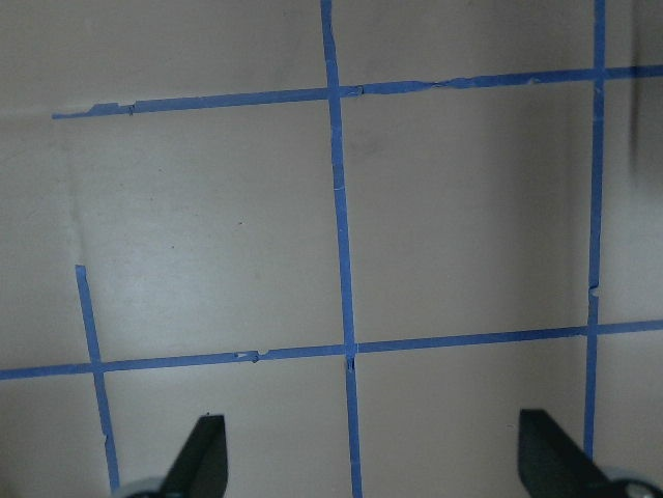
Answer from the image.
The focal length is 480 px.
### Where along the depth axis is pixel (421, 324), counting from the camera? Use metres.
roughly 0.468 meters

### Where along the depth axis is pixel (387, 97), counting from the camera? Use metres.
roughly 0.429 meters

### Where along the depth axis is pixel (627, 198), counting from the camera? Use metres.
roughly 0.450 meters

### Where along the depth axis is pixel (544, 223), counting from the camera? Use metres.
roughly 0.453 meters

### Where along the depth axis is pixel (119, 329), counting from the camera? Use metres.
roughly 0.461 meters

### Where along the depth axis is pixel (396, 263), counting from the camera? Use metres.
roughly 0.456 meters

